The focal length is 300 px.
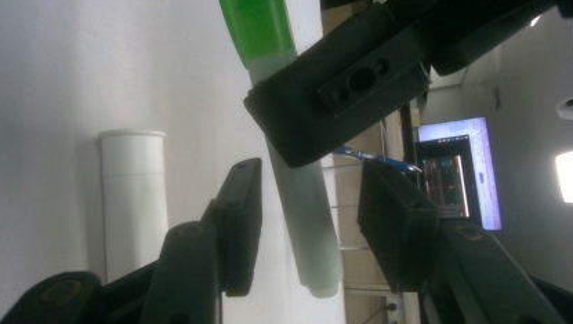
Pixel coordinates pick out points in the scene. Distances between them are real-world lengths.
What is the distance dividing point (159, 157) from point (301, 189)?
73 mm

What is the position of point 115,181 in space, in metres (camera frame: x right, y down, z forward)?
(-0.068, 0.008, 0.118)

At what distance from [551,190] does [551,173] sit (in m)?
0.189

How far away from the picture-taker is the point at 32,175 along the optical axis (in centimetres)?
10.5

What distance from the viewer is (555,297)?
5.7 cm

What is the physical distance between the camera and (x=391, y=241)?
0.076 metres

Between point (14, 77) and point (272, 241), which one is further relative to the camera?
point (272, 241)

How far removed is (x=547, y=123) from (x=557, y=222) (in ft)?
3.314

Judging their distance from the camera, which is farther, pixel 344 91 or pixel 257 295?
pixel 257 295

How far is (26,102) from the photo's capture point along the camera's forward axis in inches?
4.16

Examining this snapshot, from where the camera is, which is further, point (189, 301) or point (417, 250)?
point (417, 250)

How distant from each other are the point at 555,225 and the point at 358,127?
4086mm

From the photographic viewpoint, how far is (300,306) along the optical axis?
0.319 m

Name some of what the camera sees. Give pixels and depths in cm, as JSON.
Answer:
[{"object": "white cylinder", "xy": [131, 203], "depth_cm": 11.9}, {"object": "table", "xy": [40, 99], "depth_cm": 11.0}]

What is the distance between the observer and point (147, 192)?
12.2 cm

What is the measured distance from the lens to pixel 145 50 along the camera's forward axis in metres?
0.159

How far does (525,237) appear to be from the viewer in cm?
344.9

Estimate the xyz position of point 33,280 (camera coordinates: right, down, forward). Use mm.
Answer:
(-87, 41, 102)
